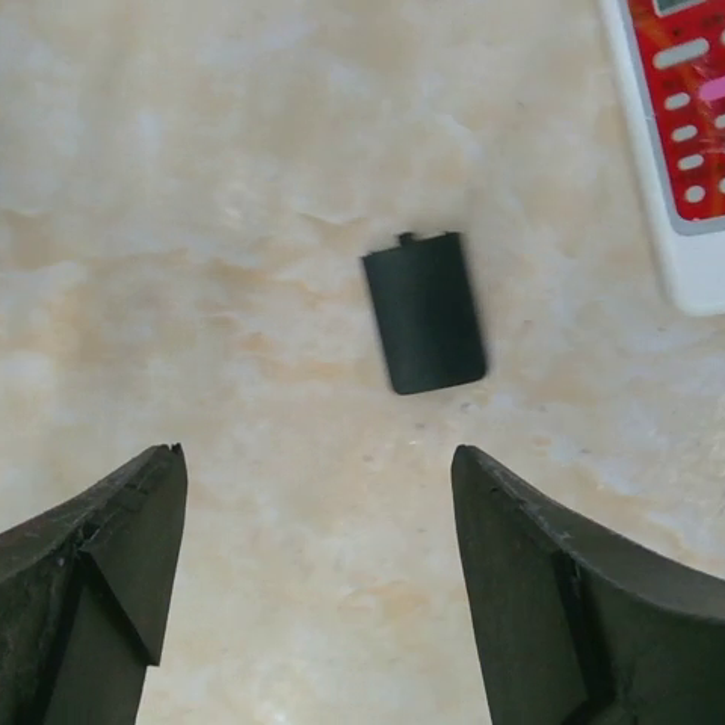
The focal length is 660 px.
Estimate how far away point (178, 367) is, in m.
0.29
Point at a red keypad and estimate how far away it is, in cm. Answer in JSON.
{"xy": [724, 59], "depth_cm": 19.6}
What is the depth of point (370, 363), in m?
0.26
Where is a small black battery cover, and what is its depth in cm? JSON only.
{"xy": [417, 272], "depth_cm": 24.5}
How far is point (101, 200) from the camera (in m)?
0.29
